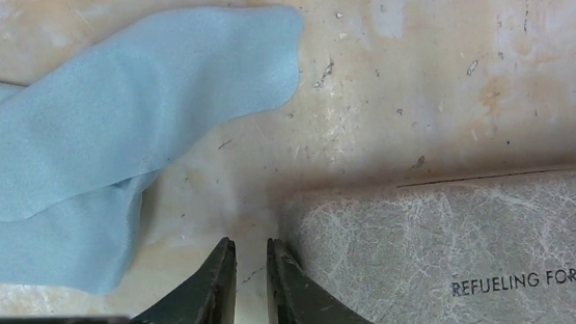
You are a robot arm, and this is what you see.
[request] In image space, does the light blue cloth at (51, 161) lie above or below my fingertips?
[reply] In the frame, the light blue cloth at (51, 161) is above the fingertips.
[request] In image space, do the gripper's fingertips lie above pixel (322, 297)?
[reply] Yes.
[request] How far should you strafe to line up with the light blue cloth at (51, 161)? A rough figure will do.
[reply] That's 3 inches to the left.
